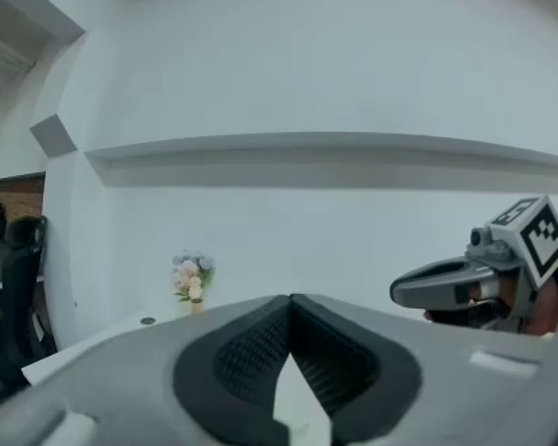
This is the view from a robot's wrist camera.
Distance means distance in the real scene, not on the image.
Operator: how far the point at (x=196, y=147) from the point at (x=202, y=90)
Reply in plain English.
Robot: Estimated: 22.4 centimeters.
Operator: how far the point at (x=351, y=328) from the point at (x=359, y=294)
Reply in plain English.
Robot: Estimated: 73.9 centimeters.
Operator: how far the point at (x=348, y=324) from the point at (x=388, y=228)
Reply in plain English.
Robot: Estimated: 72.6 centimeters.
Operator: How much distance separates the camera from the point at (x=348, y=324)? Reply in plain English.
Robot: Roughly 8.0 centimeters.
